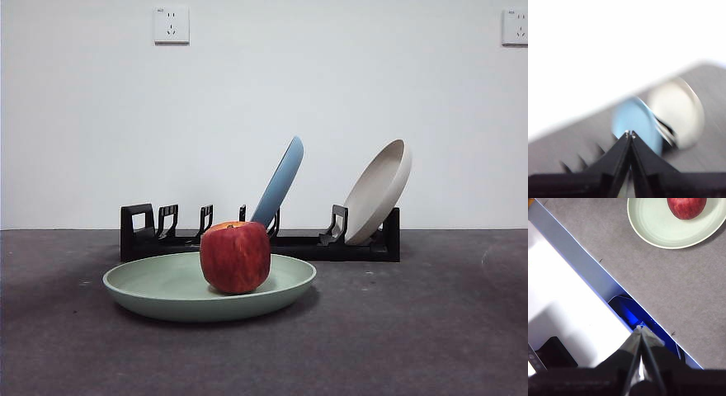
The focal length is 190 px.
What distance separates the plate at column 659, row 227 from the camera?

around 38.1 centimeters

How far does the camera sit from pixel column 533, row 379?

around 5.6 centimeters

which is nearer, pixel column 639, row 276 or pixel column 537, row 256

pixel column 639, row 276

